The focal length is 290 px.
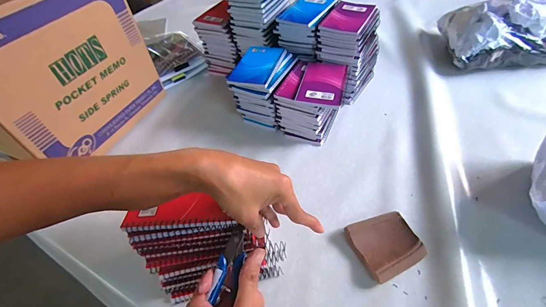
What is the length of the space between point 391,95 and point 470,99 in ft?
0.575

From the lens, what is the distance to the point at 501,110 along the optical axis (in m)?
0.605

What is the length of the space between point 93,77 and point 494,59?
0.876 m

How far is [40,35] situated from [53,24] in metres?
0.030

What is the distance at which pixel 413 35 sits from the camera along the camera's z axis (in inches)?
32.51

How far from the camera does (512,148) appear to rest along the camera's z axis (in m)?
0.522

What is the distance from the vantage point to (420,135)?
56.4 centimetres

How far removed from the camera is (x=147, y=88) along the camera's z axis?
2.193 feet

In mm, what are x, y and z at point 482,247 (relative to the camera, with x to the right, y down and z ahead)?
(306, 137, 407)

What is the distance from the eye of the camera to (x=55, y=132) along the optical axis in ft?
1.688

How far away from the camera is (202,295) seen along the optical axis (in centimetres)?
28.8

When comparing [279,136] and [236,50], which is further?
[236,50]

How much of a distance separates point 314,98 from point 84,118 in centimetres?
43.3

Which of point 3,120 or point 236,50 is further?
point 236,50

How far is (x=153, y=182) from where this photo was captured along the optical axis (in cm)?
23.7

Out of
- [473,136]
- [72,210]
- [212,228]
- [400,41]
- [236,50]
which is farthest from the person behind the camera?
[400,41]

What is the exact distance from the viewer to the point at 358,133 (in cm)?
59.7

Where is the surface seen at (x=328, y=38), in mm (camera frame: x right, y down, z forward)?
(113, -233, 569)

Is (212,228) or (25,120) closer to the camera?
(212,228)

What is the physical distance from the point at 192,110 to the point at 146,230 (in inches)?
16.56

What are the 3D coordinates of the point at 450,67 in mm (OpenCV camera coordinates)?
(458, -222, 712)

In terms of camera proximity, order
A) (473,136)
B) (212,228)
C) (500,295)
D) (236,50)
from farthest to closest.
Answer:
1. (236,50)
2. (473,136)
3. (500,295)
4. (212,228)

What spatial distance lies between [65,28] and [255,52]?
1.090 ft
